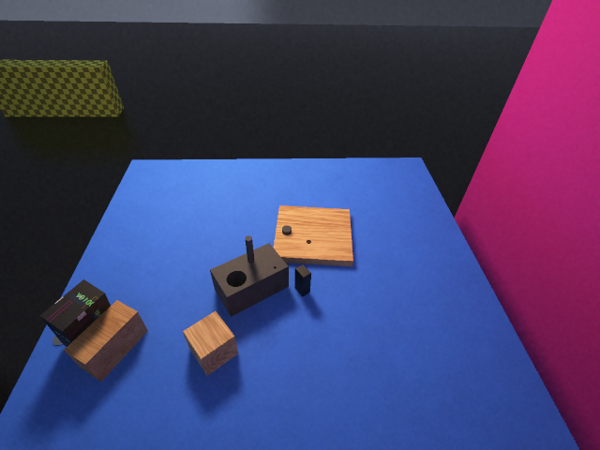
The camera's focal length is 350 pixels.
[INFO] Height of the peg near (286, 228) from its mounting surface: 0.3 in
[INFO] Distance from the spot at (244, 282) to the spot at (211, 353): 5.5 in
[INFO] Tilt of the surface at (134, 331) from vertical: 0°
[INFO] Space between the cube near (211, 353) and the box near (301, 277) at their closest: 5.5 in
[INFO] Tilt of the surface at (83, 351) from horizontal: 0°
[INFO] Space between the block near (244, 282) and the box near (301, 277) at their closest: 0.4 in
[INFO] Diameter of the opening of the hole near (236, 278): 1.2 in
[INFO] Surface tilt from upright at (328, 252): 90°
